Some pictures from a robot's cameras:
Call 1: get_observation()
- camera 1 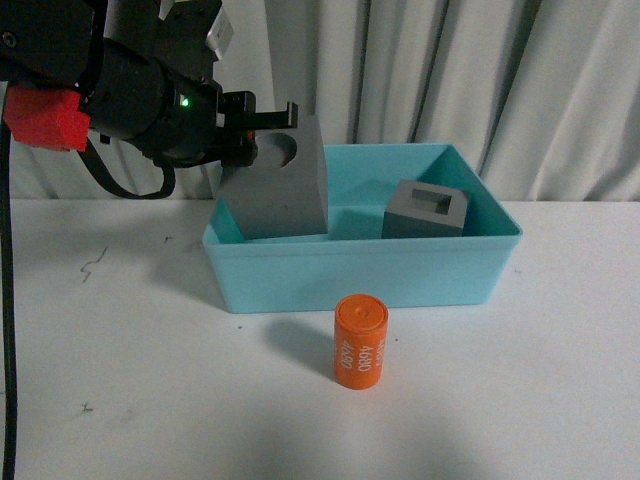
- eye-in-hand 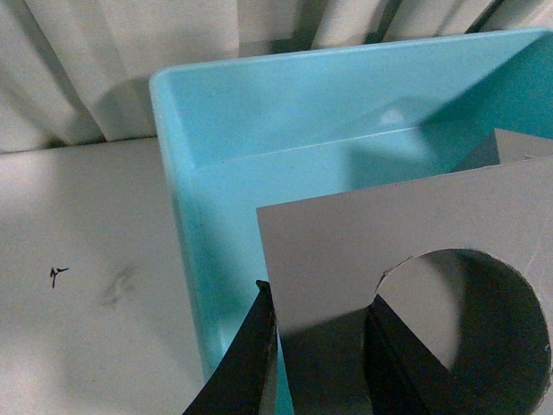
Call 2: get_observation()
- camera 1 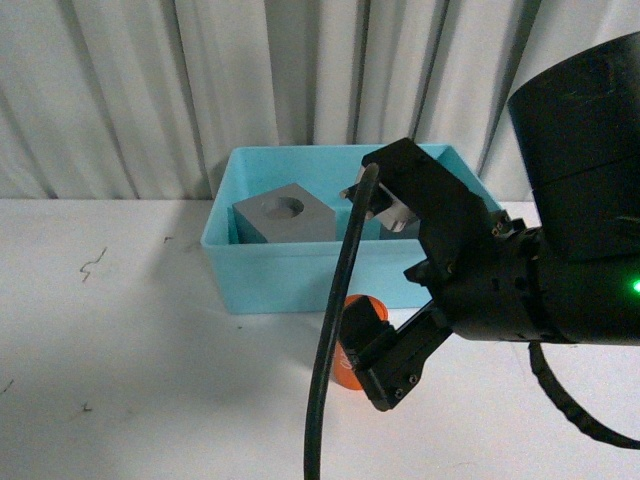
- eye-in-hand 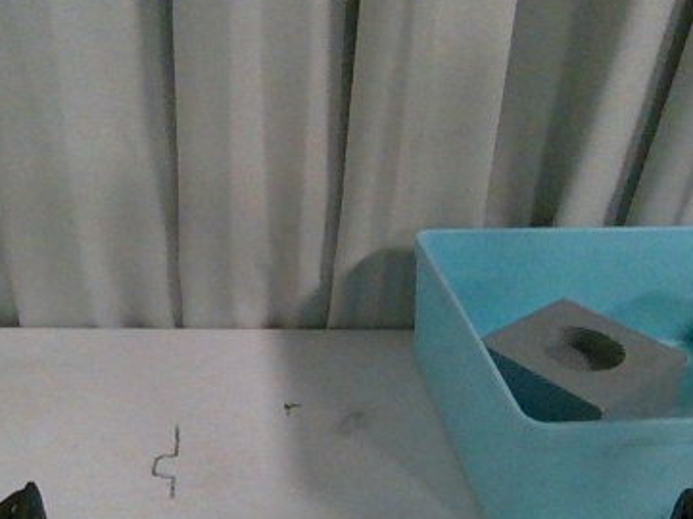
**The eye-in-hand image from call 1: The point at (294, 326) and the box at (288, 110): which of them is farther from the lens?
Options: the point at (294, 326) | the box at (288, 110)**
the box at (288, 110)

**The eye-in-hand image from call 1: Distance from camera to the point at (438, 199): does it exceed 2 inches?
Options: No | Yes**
Yes

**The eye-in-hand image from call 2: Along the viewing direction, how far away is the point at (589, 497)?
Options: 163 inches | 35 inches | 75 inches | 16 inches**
16 inches

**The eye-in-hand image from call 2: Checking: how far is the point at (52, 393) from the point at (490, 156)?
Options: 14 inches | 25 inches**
14 inches

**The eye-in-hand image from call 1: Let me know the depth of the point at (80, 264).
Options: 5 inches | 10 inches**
10 inches

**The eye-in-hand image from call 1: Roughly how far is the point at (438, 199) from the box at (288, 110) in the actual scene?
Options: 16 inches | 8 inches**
8 inches

